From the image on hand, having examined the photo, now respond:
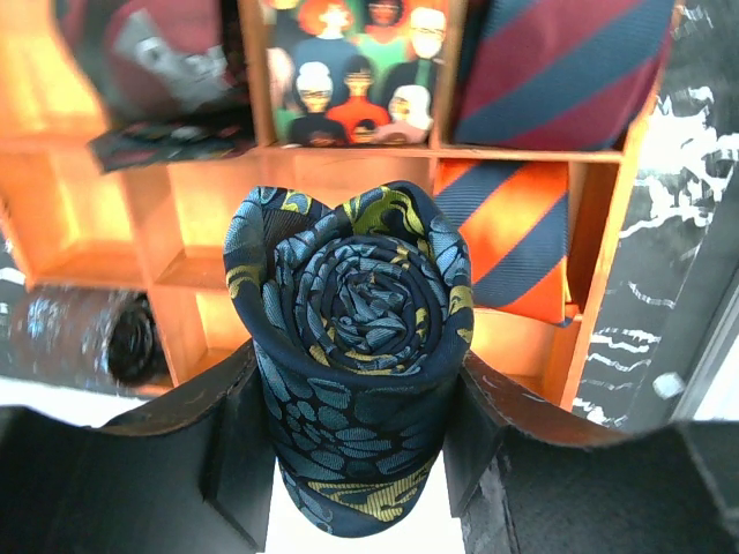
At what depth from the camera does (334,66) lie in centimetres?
17.3

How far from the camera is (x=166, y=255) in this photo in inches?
11.31

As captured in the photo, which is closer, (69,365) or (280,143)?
(280,143)

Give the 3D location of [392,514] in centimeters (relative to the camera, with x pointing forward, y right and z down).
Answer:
(12.2, 0.6, 6.3)

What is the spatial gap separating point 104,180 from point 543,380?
0.322 m

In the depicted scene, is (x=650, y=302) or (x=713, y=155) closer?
(x=713, y=155)

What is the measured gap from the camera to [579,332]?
0.240 meters

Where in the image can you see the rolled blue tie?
(358, 294)

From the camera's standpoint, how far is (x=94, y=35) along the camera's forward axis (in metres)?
0.179

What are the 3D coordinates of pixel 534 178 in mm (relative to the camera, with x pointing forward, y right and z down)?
(199, 72, -46)

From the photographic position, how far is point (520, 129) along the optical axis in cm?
18.3

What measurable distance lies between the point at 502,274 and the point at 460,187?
4.4 centimetres

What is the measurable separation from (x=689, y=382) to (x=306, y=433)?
0.320 meters

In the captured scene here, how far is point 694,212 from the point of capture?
0.248 metres

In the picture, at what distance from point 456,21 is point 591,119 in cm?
6.5

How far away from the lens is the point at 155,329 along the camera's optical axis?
30.5 centimetres

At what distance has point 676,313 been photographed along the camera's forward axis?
27.7cm

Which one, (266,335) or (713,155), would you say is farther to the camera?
(713,155)
